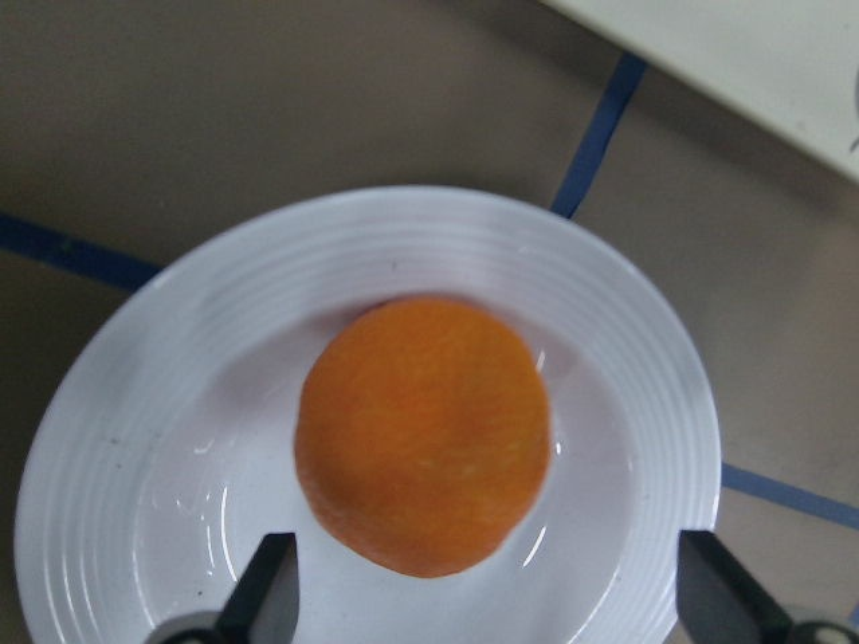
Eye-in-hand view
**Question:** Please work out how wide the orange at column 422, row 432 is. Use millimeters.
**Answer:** Looks like 79 mm.

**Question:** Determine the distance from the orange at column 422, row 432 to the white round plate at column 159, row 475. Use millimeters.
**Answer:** Approximately 83 mm.

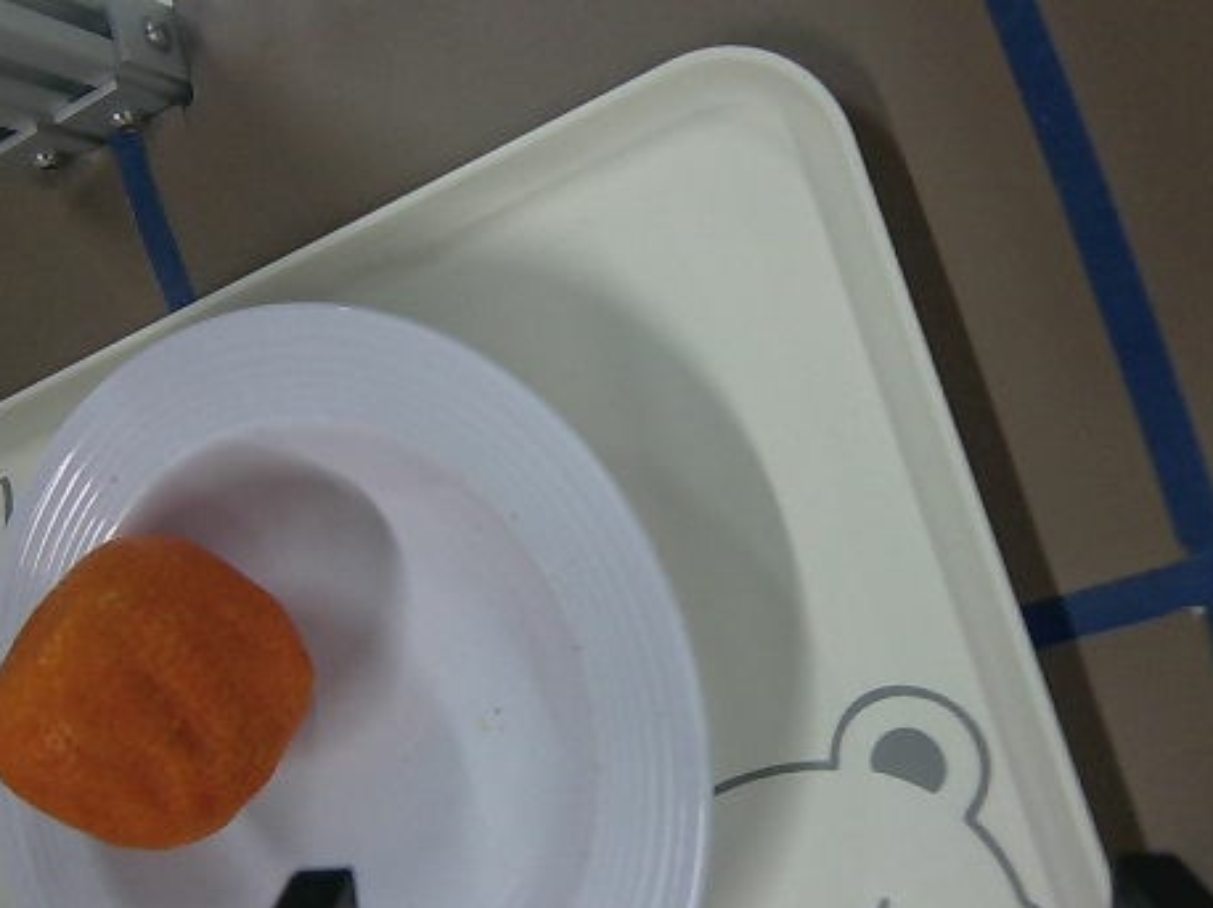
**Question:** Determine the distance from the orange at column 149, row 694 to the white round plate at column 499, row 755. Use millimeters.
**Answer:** Approximately 90 mm.

